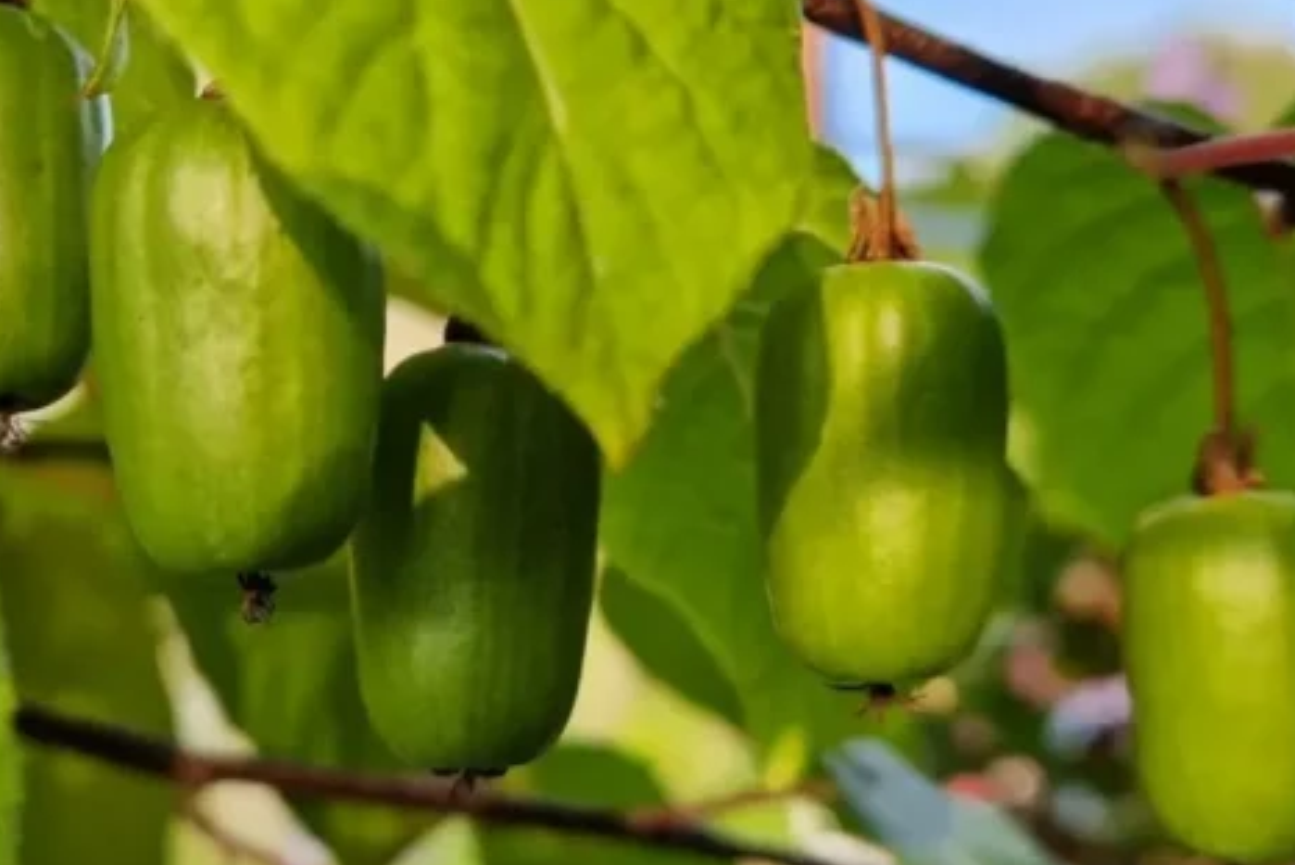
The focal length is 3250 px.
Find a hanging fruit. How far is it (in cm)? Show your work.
Location: (229, 351)
Endpoints: (190, 107), (268, 568)
Size in the image = sqrt((268 - 190)**2 + (568 - 107)**2) = 468 px
Actual size ~ 3.2 cm
Depth = focal length * actual size / size in the image = 3250 * 3.2 / 468 = 22.2 cm
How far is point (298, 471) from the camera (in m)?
0.222
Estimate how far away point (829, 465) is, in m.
0.249
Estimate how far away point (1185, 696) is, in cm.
27.3
